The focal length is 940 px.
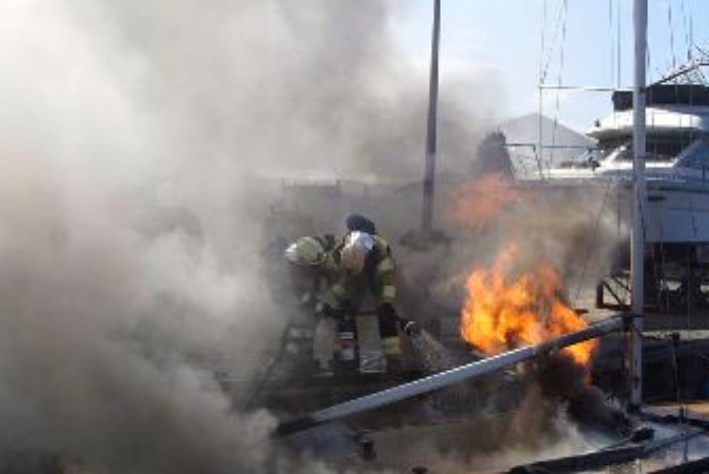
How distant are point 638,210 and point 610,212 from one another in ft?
20.0

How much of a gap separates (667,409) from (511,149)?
802 centimetres

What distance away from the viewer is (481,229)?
1427 cm

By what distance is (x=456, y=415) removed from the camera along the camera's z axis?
9.75 meters

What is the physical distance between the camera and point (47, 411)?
8.16 meters

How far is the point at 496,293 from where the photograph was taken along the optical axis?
33.3ft

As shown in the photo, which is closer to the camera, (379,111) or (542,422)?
(542,422)

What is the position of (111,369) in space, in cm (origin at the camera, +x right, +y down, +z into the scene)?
(-198, 108, 781)

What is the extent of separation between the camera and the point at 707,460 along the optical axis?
819cm

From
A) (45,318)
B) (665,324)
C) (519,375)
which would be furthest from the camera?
(665,324)

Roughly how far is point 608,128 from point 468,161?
2924 millimetres

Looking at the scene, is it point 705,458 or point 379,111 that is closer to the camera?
point 705,458

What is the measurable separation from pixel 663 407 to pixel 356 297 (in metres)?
3.59

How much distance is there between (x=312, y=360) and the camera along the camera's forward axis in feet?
31.9

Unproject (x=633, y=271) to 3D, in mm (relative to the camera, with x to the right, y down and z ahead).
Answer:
(2828, 350, 9396)

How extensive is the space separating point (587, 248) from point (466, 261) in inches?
97.7

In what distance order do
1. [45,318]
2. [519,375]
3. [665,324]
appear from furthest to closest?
1. [665,324]
2. [519,375]
3. [45,318]

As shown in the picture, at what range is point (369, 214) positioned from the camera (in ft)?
52.4

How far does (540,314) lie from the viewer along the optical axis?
32.8 ft

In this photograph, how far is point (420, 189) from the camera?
15888 millimetres

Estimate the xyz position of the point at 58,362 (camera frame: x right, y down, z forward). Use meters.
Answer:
(-2.42, 1.04, 7.89)

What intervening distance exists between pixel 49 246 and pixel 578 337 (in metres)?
4.78
